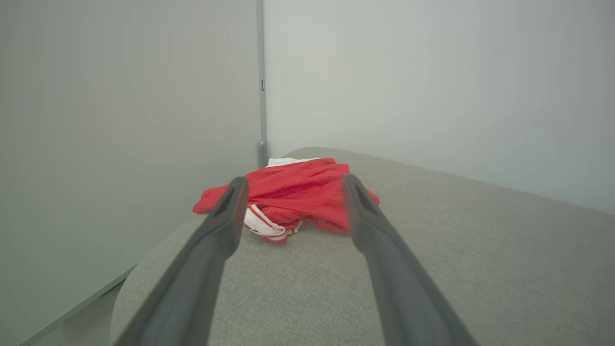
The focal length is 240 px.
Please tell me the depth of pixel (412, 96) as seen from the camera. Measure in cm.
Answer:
65.8 cm.
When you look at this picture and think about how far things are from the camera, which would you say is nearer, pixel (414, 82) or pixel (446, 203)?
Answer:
Pixel (446, 203).
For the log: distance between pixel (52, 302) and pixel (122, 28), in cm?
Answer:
56.1 cm.
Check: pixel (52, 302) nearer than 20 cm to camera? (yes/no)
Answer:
No.
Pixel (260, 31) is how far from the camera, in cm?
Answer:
77.4 cm.
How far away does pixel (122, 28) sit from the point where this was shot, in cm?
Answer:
44.3 cm.
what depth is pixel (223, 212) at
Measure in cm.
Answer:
8.2 cm.
